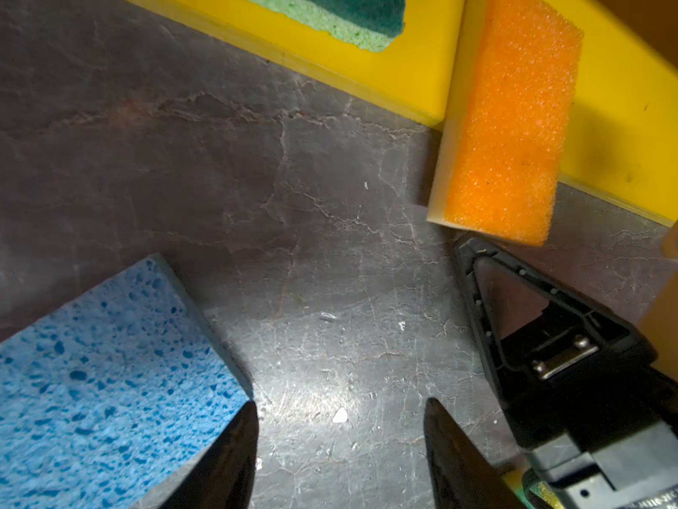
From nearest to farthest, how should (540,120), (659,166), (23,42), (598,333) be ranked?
1. (23,42)
2. (598,333)
3. (540,120)
4. (659,166)

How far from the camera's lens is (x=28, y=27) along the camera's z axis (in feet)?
0.337

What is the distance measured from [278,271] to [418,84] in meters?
0.115

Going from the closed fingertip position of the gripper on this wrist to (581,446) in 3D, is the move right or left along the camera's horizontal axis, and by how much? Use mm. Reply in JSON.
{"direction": "right", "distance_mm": 94}

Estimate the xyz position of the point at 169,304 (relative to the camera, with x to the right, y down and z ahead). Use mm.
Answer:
(-66, 18, 113)

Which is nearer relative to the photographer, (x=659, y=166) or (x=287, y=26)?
(x=287, y=26)

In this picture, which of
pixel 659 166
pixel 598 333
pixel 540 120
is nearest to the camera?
pixel 598 333

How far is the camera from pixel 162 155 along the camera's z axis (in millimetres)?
121

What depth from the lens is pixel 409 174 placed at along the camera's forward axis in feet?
0.539

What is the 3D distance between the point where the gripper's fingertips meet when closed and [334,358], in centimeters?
6.3

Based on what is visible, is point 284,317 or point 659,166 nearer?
point 284,317

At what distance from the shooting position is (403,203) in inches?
6.49

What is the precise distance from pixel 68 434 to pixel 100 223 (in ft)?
0.241

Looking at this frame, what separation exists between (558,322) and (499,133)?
0.094 m

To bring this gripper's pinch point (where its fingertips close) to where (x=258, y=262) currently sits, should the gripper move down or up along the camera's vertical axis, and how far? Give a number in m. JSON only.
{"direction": "up", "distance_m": 0.047}

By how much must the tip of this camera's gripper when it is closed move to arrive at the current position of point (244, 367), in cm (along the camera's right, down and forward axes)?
(-4.6, 0.1, 4.6)

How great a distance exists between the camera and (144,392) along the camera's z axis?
0.369ft

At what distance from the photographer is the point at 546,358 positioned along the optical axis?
0.449ft

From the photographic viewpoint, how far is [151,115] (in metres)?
0.118

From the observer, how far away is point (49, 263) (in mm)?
111

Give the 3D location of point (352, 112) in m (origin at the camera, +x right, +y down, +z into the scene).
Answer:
(0.007, -0.069, 0.149)

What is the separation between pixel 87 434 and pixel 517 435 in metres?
0.172

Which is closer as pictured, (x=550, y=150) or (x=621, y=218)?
(x=550, y=150)

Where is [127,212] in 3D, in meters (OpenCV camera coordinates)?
(-0.087, -0.016, 0.118)

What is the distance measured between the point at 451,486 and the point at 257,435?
0.059 meters

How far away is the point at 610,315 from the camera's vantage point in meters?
0.125

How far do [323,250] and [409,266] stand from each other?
5.4 centimetres
